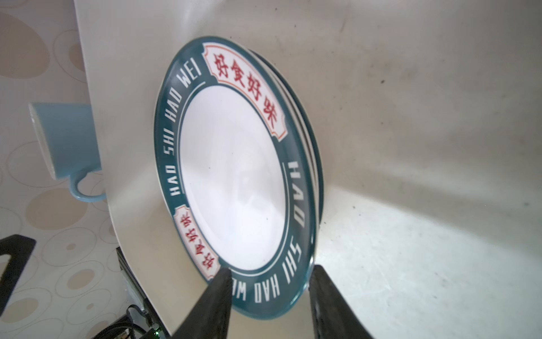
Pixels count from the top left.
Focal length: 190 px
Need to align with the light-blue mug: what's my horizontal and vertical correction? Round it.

Left: 0.22 meters, up: 0.02 meters

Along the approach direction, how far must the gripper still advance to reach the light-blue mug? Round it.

~0.14 meters

